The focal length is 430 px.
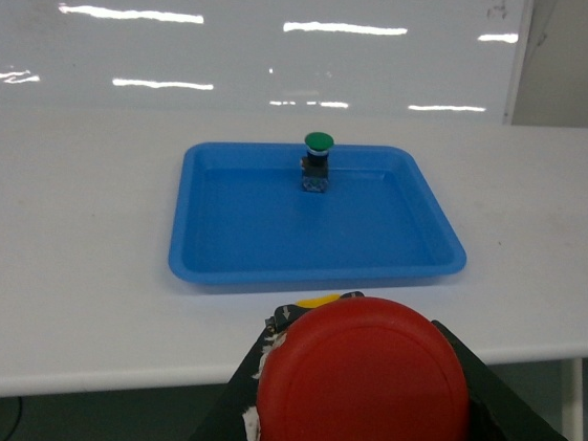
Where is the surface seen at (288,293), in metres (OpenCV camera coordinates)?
(-0.005, 0.079, 0.453)

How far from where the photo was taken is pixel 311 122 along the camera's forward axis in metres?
0.755

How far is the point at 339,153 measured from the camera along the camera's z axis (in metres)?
0.623

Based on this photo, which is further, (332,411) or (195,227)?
(195,227)

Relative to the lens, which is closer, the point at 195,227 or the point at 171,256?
the point at 171,256

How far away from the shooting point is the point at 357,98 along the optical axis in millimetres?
777

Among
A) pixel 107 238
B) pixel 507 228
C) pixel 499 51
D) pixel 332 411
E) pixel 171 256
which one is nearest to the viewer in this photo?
pixel 332 411

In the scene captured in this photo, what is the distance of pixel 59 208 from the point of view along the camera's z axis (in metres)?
0.533

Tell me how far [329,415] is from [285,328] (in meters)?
0.022

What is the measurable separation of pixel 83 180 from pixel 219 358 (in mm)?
332

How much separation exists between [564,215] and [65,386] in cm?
65.4

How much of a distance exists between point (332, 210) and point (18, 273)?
360mm

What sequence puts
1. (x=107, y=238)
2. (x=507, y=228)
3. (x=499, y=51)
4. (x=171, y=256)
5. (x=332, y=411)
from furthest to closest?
(x=499, y=51) → (x=507, y=228) → (x=107, y=238) → (x=171, y=256) → (x=332, y=411)

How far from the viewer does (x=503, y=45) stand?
78.8 centimetres

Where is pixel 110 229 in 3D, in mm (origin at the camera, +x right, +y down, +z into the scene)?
(-212, 12, 509)

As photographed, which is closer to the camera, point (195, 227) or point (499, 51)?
point (195, 227)

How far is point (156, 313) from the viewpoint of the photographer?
42.4 centimetres

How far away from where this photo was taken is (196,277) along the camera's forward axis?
0.424 m

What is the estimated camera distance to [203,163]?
0.597 meters

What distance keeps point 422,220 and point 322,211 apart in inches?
5.14

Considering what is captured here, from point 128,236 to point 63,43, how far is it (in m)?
0.392

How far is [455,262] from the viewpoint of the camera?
46.6 cm

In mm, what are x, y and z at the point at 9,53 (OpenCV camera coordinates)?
(-433, -255, 696)
